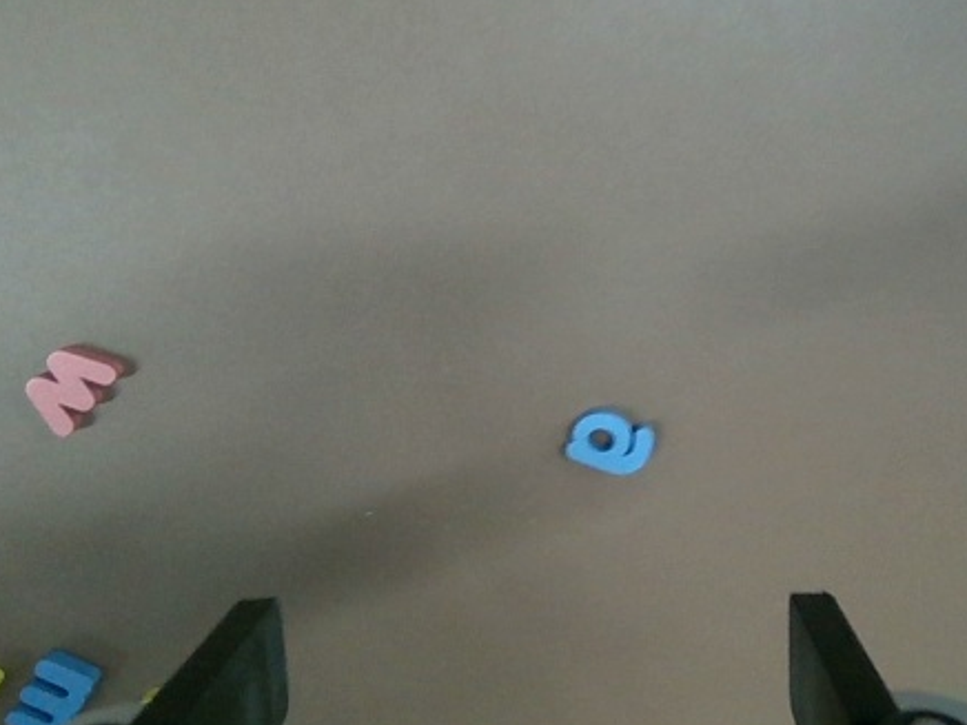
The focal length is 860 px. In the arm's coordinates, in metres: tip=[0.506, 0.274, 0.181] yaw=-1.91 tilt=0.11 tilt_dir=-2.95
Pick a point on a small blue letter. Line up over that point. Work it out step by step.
Small blue letter: at (611, 442)
Going straight down, the gripper lands at: (537, 348)
Gap right in the picture ≈ 0.030 m
Gap up in the picture ≈ -0.040 m
Picture right, in the arm's axes = (cos(yaw), sin(yaw)) = (cos(-1.91), sin(-1.91)) = (-0.333, -0.943)
Picture up, in the arm's axes = (-sin(yaw), cos(yaw)) = (0.943, -0.333)
Move = gap right × picture right + gap up × picture up = 0.030 × (-0.333, -0.943) + (-0.040) × (0.943, -0.333) = (-0.048, -0.015) m
Target = tip + move = (0.506, 0.274) + (-0.048, -0.015) = (0.458, 0.259) m
Distance to move = √((-0.048)² + (-0.015)²) = 0.050 m
Lined up already (within 0.02 m)? 0.050 ≥ 0.02, so no
